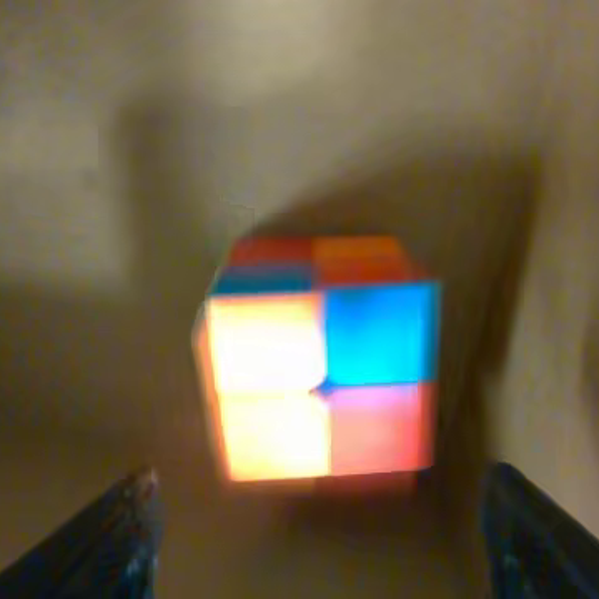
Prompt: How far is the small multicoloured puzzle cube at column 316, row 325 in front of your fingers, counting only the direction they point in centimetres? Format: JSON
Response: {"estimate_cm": 3.3}

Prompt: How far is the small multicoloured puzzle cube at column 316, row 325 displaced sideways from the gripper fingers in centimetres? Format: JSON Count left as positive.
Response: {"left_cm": -0.2}

